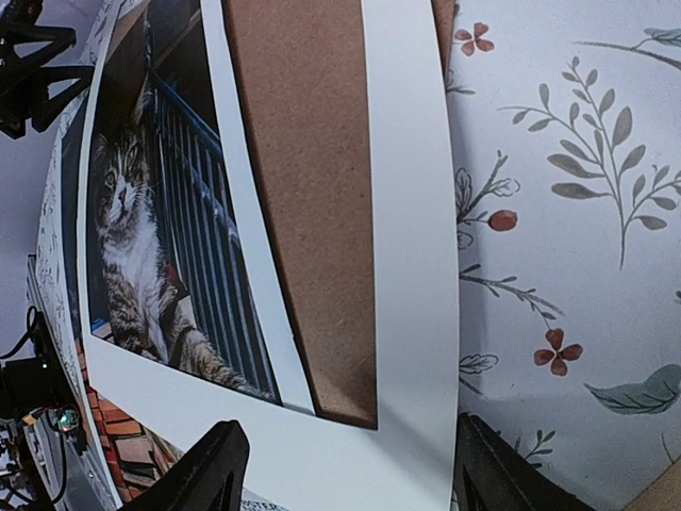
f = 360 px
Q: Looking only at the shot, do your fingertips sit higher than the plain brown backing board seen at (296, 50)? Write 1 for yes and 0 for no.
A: 0.
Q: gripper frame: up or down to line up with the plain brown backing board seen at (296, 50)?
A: Up.
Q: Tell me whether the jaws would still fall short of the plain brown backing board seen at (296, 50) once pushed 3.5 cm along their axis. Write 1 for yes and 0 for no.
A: 1
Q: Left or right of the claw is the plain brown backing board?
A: Left.
